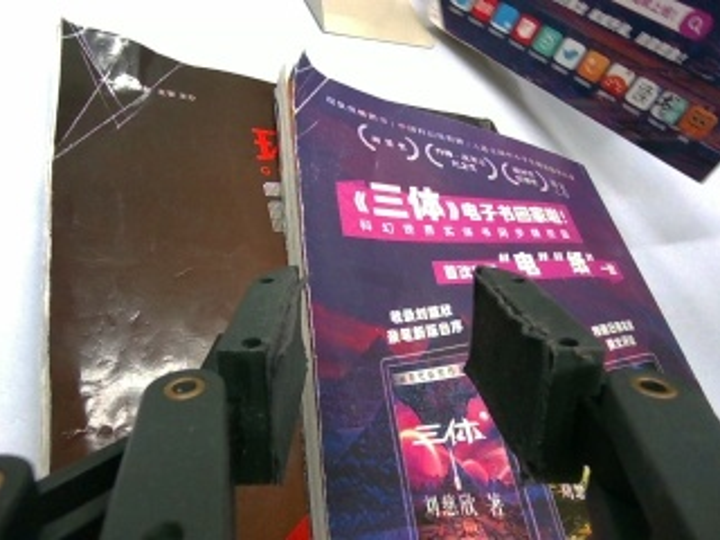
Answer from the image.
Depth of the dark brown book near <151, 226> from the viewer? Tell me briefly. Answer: Looks like 5.8 in.
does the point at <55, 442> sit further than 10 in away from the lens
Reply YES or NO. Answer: NO
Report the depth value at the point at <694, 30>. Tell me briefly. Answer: Estimated at 9.8 in.
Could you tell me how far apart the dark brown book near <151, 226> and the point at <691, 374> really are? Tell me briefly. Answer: approx 9.0 in
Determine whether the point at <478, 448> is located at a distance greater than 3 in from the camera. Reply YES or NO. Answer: YES
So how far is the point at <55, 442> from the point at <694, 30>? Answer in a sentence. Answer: They're about 12.5 in apart.
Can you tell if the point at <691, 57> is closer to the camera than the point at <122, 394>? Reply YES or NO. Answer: NO
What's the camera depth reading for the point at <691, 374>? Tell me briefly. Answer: Somewhere near 8.5 in.
